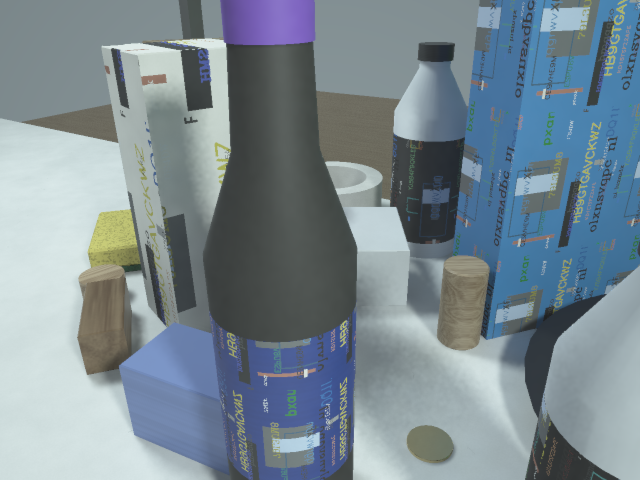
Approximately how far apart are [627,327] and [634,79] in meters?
0.241

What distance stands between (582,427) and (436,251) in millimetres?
342

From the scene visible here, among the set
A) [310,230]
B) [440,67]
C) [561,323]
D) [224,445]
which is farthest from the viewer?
[440,67]

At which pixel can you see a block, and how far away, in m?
(105, 325), 0.345 m

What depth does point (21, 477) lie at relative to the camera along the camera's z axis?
0.275 metres

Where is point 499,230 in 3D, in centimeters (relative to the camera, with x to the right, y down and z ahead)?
(11.7, -0.6, 34.2)

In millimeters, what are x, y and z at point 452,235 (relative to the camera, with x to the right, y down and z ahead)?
(125, -4, 494)

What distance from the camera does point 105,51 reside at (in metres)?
0.334

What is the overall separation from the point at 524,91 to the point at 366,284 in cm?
18.1

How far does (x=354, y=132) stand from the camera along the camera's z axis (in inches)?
158.28

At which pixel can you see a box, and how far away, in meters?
(172, 162), 0.323 meters

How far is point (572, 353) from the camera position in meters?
0.161

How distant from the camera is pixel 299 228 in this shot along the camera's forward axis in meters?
0.178

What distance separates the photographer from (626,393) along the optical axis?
14.3 centimetres

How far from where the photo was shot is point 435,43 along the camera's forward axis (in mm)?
442

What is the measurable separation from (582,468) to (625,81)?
25.8 centimetres

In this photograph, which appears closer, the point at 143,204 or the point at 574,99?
the point at 574,99

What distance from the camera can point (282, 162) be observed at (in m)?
0.174

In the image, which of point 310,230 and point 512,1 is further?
point 512,1
